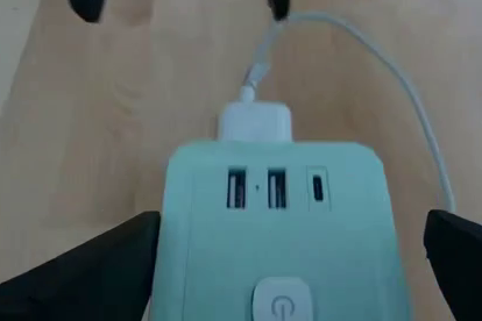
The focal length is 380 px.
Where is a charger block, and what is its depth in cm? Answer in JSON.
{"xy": [280, 294], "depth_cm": 9.0}
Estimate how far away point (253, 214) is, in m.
0.102
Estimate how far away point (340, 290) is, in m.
0.093
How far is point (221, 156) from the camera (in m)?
0.112
